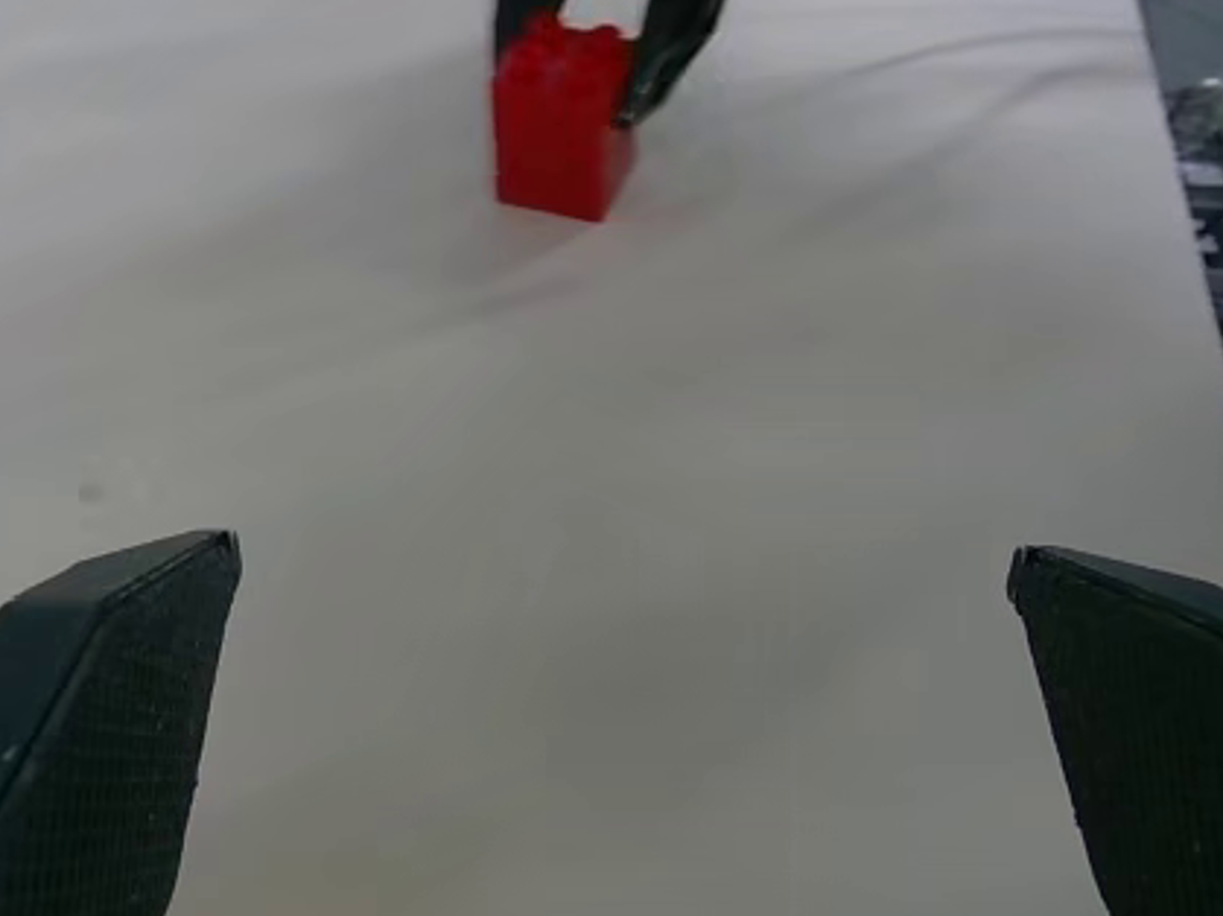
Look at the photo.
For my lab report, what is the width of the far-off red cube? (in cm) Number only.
3.4
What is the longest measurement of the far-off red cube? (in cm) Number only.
5.4
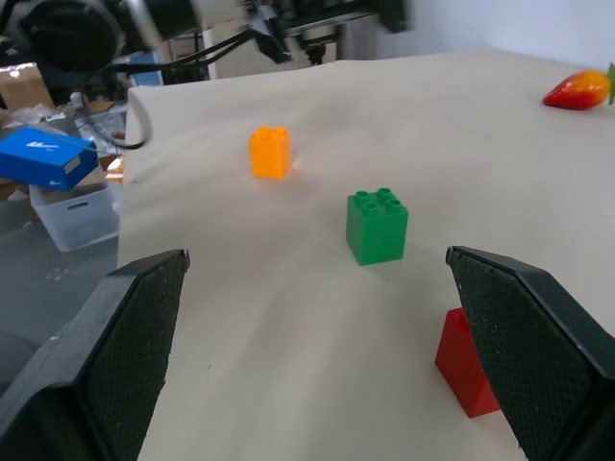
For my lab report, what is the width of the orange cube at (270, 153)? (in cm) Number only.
4.2
